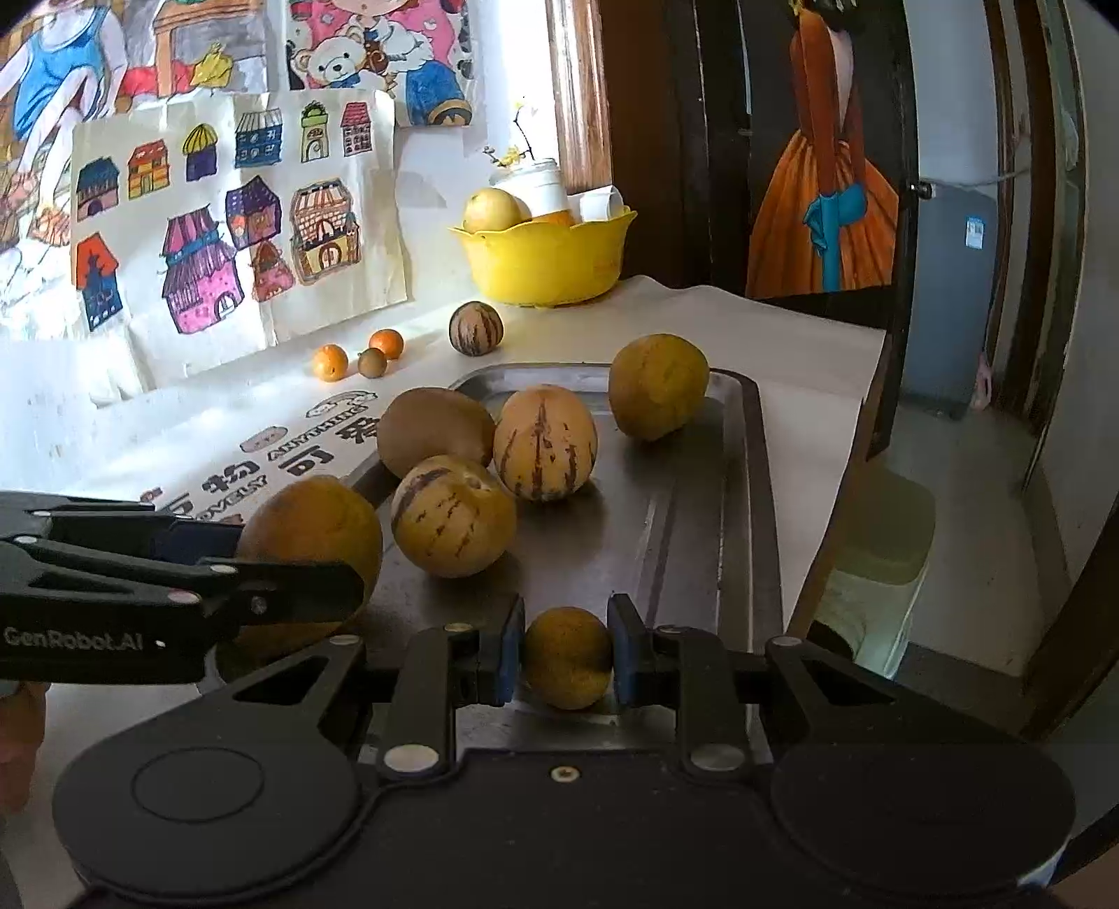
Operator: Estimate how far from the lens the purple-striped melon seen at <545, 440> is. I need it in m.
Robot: 0.219
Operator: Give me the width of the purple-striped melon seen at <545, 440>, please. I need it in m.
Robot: 0.045
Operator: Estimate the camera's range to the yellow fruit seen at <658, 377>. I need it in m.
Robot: 0.259
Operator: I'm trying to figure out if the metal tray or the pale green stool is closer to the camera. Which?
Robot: metal tray
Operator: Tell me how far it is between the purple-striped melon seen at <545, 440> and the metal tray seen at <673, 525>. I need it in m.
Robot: 0.065
